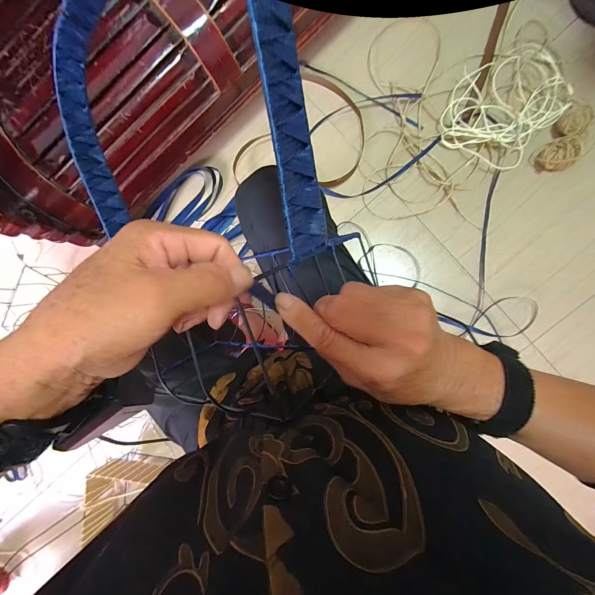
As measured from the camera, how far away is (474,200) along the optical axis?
820 millimetres

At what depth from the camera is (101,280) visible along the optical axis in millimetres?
138

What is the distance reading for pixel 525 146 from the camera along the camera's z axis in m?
0.79

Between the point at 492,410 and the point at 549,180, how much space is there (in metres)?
0.89

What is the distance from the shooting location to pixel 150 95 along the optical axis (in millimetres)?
612

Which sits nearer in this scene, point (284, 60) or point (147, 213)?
point (284, 60)

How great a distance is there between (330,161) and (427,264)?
439 millimetres

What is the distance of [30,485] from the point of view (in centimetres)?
101.0

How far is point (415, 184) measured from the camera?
2.714ft

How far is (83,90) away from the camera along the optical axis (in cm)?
40.3

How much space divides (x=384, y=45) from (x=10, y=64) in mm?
961

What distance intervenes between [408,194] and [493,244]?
0.930 feet

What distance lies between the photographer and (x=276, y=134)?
20.4 centimetres

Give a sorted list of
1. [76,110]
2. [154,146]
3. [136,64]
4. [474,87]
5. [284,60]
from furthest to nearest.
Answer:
1. [474,87]
2. [154,146]
3. [136,64]
4. [76,110]
5. [284,60]

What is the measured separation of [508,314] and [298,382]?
78.9 cm

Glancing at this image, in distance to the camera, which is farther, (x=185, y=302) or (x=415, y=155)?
(x=415, y=155)

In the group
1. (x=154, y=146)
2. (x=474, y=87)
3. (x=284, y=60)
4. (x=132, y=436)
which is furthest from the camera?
(x=132, y=436)

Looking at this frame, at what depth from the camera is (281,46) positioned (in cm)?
20.1

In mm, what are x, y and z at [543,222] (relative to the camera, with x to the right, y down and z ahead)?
(699, -215, 808)

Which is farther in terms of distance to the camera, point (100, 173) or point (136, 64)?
point (136, 64)

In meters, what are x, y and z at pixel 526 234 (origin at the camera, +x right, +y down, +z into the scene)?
(0.654, -0.180, 0.814)

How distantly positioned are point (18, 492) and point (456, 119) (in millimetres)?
1888

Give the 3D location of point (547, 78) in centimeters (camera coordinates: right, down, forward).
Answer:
(68.6, -60.2, 78.1)
